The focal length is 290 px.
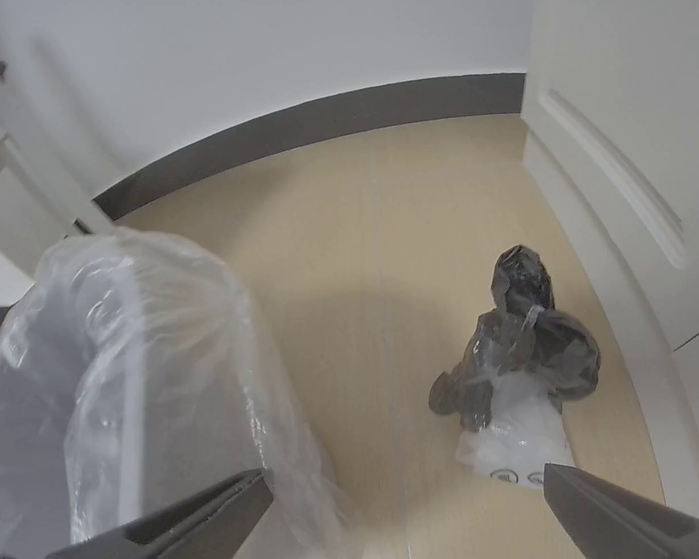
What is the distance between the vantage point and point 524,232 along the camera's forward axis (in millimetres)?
358

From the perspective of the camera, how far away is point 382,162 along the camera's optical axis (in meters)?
0.536

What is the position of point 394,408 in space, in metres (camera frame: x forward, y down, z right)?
(0.271, 0.127, 0.043)

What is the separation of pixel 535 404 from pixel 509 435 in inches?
1.21

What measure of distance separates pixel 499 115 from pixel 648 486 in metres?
0.703

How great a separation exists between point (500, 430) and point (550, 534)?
0.127m

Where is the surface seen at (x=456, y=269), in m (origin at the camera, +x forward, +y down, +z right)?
(0.351, -0.014, 0.132)

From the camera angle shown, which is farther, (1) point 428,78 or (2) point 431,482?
(1) point 428,78

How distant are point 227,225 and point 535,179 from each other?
543 millimetres

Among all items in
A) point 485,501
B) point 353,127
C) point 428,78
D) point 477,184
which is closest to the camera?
point 485,501

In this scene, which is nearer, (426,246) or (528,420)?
(528,420)

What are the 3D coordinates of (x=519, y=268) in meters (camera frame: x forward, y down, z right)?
(0.150, -0.009, 0.096)

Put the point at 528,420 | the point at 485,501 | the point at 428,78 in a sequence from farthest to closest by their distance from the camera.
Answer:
the point at 428,78, the point at 485,501, the point at 528,420

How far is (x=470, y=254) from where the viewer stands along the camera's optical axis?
360 mm

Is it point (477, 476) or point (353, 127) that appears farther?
point (353, 127)

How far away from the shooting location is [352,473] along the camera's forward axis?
0.244 meters

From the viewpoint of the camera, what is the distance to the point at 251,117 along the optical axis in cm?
60.2

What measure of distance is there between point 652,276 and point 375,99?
0.578 metres

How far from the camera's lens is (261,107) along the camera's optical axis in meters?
0.586

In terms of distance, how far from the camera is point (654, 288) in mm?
164

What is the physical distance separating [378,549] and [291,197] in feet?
1.753

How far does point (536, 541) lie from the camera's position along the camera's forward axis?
15.6cm

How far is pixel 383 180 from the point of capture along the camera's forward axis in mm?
500
